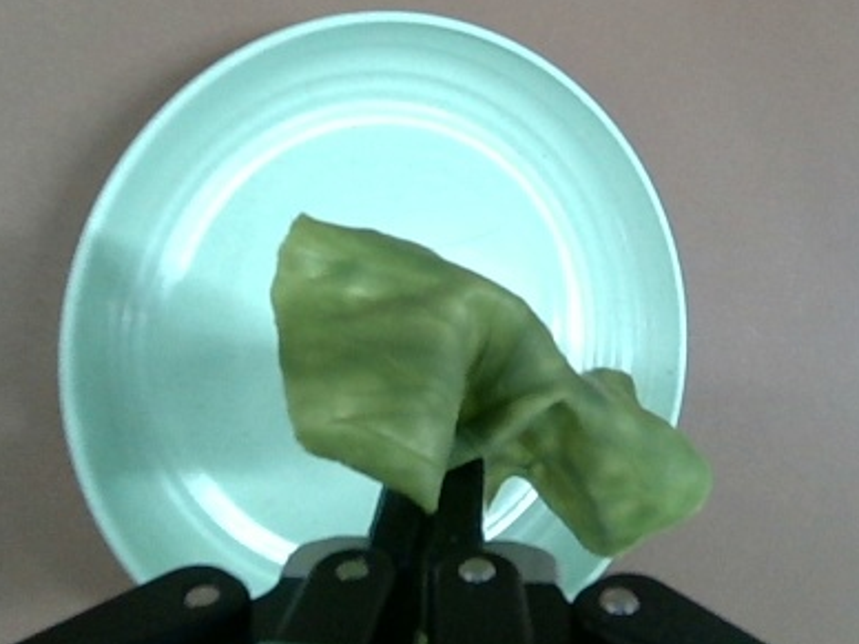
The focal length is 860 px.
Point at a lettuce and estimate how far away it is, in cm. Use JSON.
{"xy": [439, 388], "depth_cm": 14.4}
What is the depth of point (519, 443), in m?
0.160
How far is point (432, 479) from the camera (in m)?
0.138
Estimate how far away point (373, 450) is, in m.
0.139
